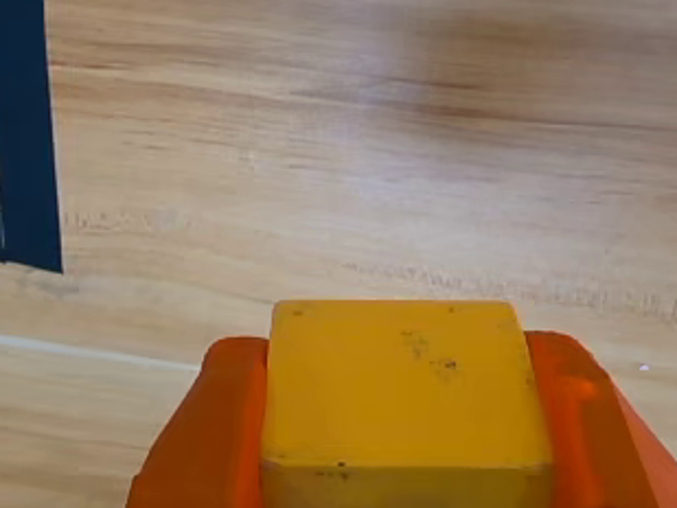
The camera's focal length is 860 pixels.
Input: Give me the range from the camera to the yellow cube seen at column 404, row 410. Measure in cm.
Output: 12.7
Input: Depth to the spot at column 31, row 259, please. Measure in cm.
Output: 28.3
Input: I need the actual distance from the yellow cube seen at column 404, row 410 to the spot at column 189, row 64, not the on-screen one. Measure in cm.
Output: 15.2
